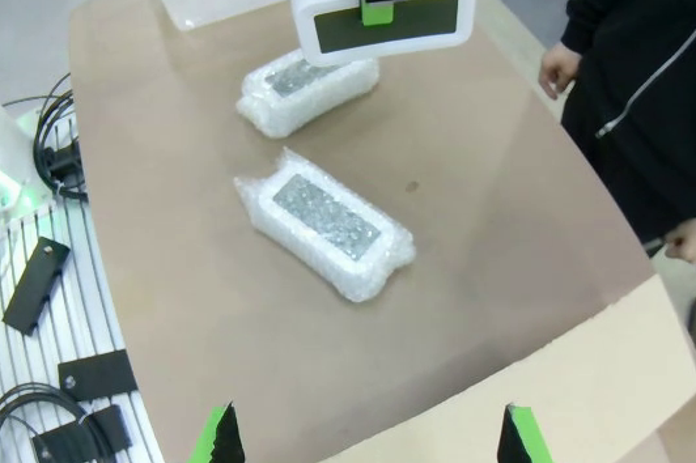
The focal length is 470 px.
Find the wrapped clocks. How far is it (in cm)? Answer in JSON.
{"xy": [330, 225], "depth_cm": 45.2}
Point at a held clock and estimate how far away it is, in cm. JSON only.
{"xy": [428, 16], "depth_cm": 30.9}
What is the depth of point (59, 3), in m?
1.904
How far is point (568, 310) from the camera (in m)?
0.481
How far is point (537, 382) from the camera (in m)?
0.332
